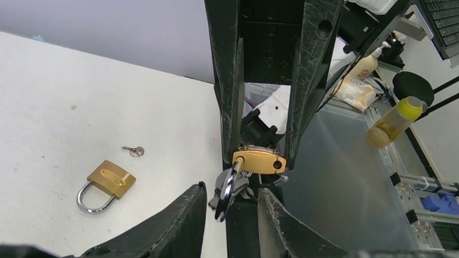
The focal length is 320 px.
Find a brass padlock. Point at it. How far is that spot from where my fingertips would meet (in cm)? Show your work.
Where the fingertips would meet: at (230, 192), depth ~ 14.9 cm
Brass padlock: at (110, 178), depth ~ 55.9 cm
Forward = object depth - fingertip depth = 55.9 - 14.9 = 41.0 cm
Right of the fingertips ~ -22.7 cm
Down from the fingertips ~ 2.2 cm
Total distance = sqrt(forward**2 + right**2 + down**2) = sqrt(41.0**2 + (-22.7)**2 + 2.2**2) = 46.9 cm
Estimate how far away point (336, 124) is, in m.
0.96
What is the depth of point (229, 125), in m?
0.18
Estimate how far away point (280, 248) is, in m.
0.08
